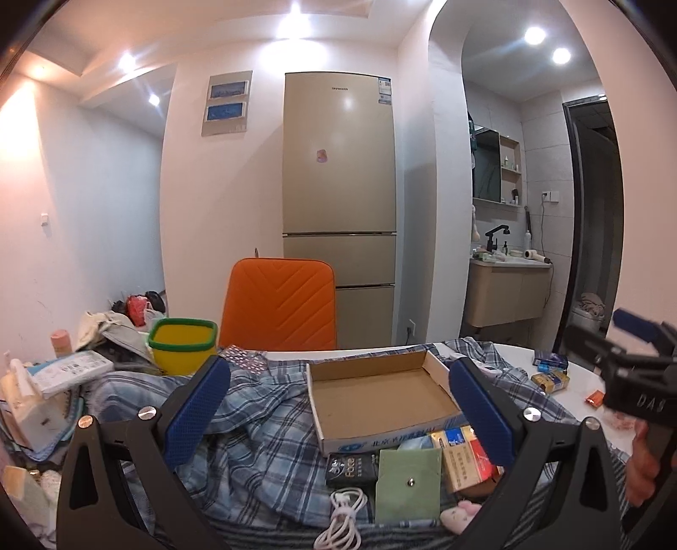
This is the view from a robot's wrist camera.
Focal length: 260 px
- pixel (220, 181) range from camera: 4.8 ft
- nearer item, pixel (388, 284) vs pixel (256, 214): pixel (388, 284)
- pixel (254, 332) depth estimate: 2.5 ft
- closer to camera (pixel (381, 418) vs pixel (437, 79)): pixel (381, 418)
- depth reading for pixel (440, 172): 3.9 ft
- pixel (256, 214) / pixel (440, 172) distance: 3.7 ft
